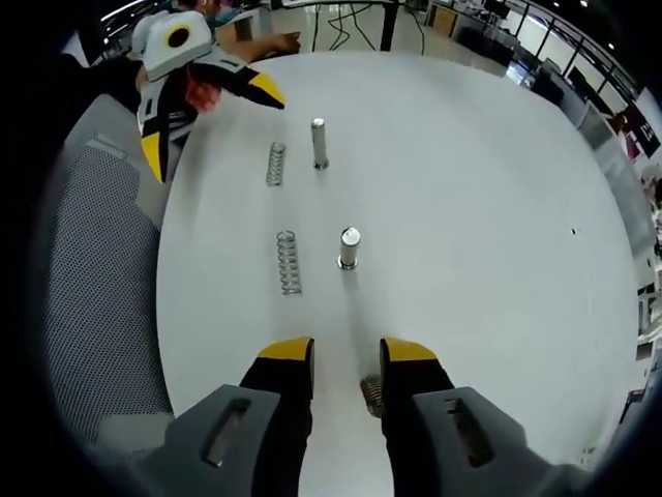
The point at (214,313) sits 6.6 inches from the camera.
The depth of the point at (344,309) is 6.7 inches.
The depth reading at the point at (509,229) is 7.8 inches.
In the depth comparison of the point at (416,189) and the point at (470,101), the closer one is the point at (416,189).
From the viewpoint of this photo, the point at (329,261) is 7.2 inches away.
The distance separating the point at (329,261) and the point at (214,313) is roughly 4.5 inches.
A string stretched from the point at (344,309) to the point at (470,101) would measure 16.4 inches.
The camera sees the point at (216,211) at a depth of 8.0 inches.
